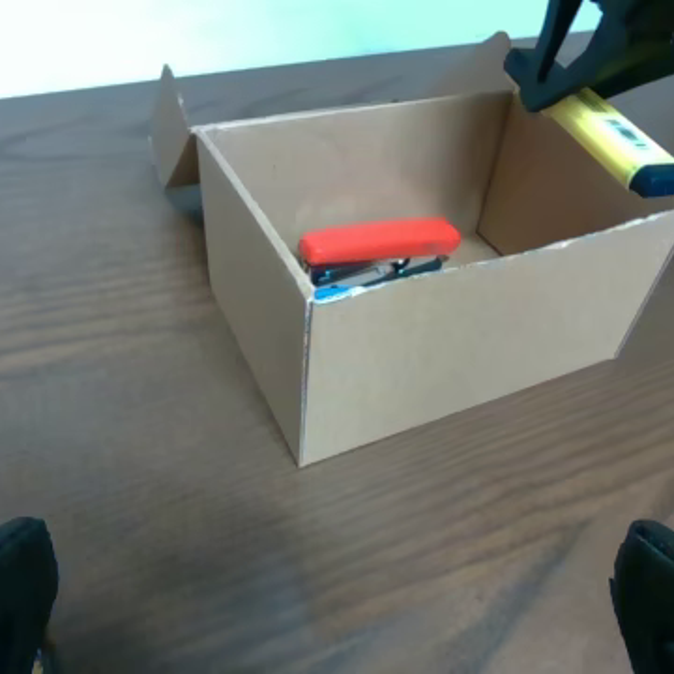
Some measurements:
Is the yellow highlighter on the gripper's right or left side?
=> Right
How far is the yellow highlighter displaced vertically from the end effector's aim, in the end effector frame?
=> Up by 3.5 centimeters
Fingertips to the cardboard box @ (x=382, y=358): how far?
=> 14.9 centimeters
If the gripper moves 40 centimeters in the direction it points, is it still short of the yellow highlighter, or not?
=> No
